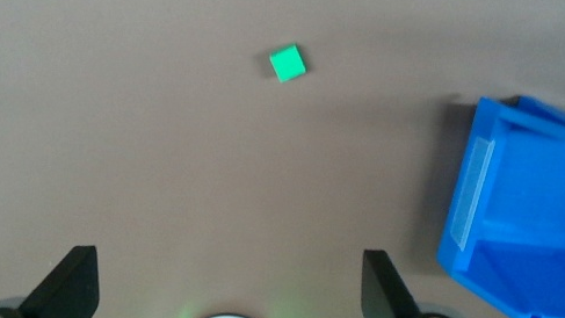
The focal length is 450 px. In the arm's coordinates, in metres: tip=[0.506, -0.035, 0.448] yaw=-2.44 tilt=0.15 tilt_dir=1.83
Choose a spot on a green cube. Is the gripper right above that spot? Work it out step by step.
Green cube: at (287, 62)
Spot straight below the gripper: (273, 80)
Offset right in the picture ≈ 0.019 m
Offset up in the picture ≈ 0.027 m
Picture right, in the arm's axes = (cos(yaw), sin(yaw)) = (cos(-2.44), sin(-2.44)) = (-0.764, -0.645)
Picture up, in the arm's axes = (-sin(yaw), cos(yaw)) = (0.645, -0.764)
Move = offset right × picture right + offset up × picture up = 0.019 × (-0.764, -0.645) + 0.027 × (0.645, -0.764) = (0.003, -0.033) m
New position = tip + move = (0.506, -0.035) + (0.003, -0.033) = (0.509, -0.068) m
Distance to move = √(0.003² + (-0.033)²) = 0.033 m
Lined up (within 0.02 m)? 0.033 ≥ 0.02, so no
